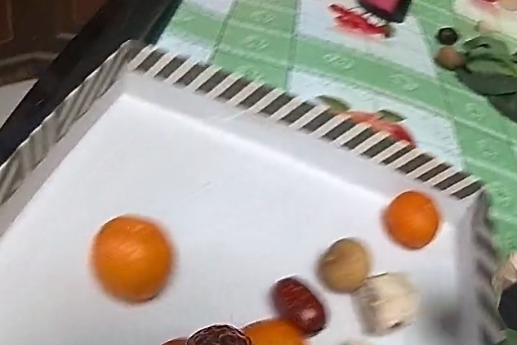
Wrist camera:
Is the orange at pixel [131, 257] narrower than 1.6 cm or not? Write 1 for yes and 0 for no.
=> 0
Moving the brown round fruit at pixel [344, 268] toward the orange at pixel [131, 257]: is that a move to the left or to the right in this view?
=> Left.
